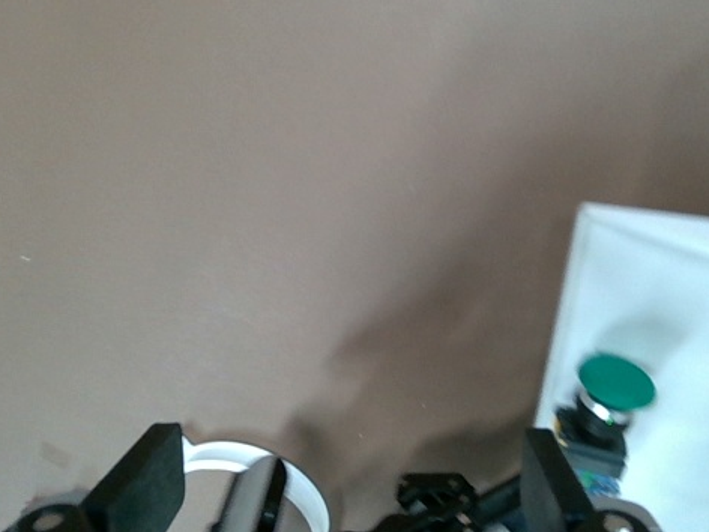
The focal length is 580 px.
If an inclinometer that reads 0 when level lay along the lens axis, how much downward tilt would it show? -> 59°
